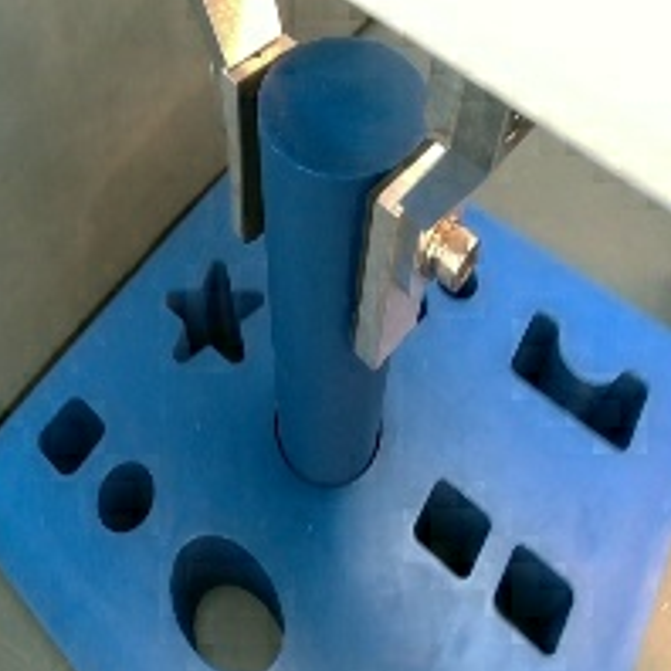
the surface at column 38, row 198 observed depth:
27.1 cm
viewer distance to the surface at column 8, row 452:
20.2 cm
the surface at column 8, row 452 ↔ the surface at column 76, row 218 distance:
11.7 cm
